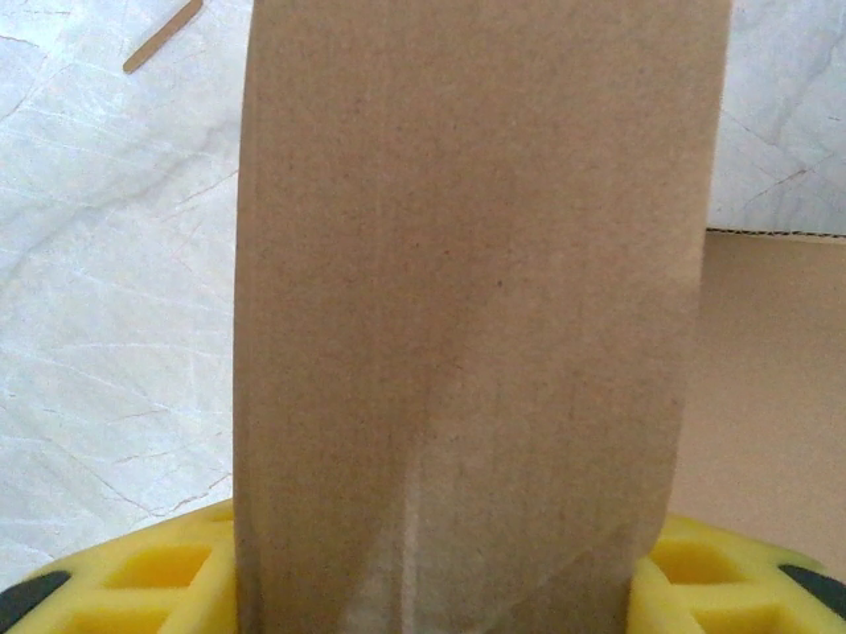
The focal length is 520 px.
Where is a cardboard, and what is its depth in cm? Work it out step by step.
Pixel: (471, 205)
Opposite edges: (235, 317), (693, 317)
Apparent size = 693 - 235 = 458 px
Actual size ≈ 5.0 cm
Depth = focal length × actual size / apparent size = 520 × 5.0 / 458 = 5.7 cm
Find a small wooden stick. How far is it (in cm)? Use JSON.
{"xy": [148, 49], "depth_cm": 19.5}
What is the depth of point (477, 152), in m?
0.054
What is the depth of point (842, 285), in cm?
20.5
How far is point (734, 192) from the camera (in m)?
0.205
